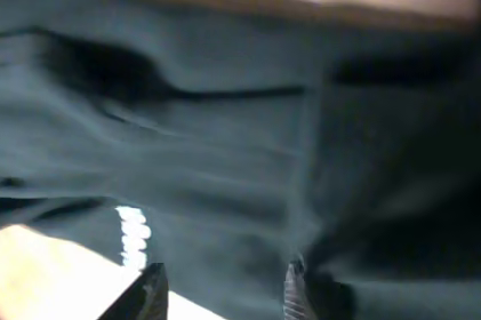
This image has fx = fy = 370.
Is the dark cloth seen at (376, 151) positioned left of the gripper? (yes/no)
no
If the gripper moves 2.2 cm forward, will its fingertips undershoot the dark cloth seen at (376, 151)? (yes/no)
yes
